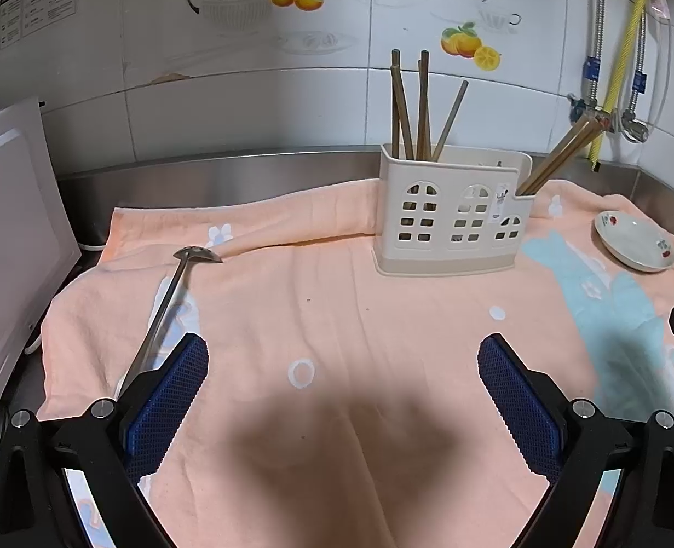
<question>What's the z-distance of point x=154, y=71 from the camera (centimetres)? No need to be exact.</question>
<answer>33 centimetres</answer>
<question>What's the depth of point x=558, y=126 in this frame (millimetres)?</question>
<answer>447 millimetres</answer>
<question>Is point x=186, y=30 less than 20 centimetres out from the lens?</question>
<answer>no</answer>
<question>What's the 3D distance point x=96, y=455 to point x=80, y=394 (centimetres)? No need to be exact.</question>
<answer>26 centimetres</answer>
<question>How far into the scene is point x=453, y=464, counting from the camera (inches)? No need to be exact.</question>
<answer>8 inches</answer>
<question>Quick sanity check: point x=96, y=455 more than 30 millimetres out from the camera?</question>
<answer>yes</answer>
